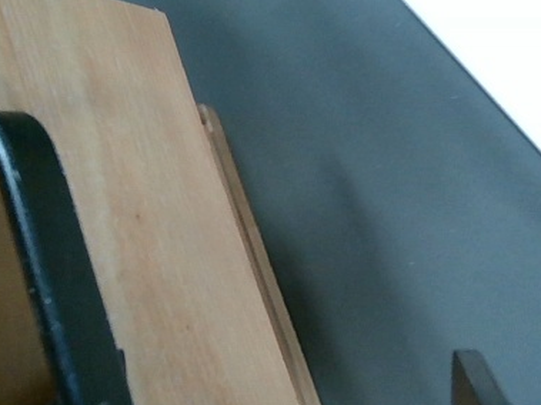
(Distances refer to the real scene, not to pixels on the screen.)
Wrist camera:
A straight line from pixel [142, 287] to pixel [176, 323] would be 18 millimetres long.
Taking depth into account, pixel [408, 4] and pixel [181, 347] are 253 millimetres apart.
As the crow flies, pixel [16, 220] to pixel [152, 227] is 96 millimetres.
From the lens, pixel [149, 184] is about 222 millimetres away.
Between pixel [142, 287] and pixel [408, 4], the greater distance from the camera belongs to pixel [408, 4].
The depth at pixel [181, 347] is 201 millimetres.
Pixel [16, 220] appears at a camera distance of 118 millimetres.
